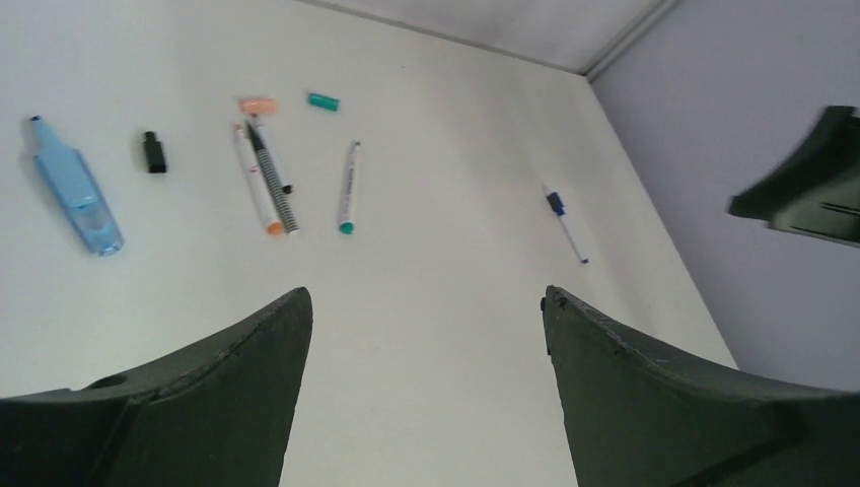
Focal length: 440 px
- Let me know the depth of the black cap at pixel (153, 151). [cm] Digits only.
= 33.9
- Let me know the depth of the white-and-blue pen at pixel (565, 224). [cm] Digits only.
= 59.3
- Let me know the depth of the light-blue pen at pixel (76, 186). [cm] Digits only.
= 29.8
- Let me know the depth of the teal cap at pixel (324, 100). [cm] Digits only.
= 45.6
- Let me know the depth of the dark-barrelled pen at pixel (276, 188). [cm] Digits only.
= 38.3
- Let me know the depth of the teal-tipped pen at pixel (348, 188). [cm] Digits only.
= 42.4
